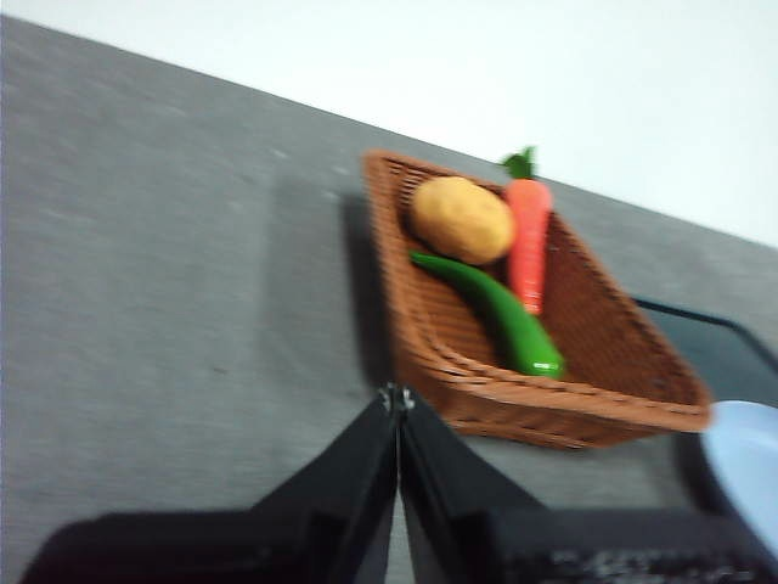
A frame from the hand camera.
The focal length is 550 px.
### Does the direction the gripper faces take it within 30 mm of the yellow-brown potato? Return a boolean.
False

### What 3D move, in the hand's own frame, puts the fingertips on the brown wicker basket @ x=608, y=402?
106 mm to the right / 77 mm down / 127 mm forward.

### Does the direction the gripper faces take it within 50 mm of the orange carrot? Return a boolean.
False

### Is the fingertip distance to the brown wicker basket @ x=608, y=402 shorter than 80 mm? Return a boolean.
False

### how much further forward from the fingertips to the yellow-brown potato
326 mm.

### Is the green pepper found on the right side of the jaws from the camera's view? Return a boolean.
True

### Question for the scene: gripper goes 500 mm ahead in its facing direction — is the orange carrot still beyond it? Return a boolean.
False

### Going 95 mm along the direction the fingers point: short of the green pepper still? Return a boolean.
True

